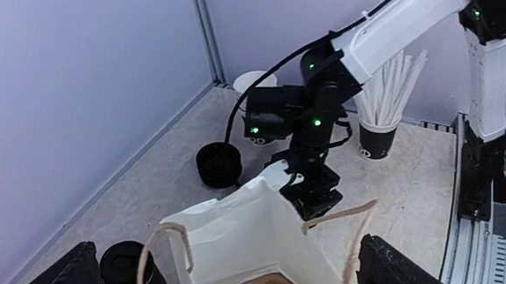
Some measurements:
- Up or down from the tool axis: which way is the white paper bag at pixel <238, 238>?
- down
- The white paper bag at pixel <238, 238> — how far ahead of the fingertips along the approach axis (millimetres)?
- 164 mm
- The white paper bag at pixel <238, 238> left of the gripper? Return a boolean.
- false
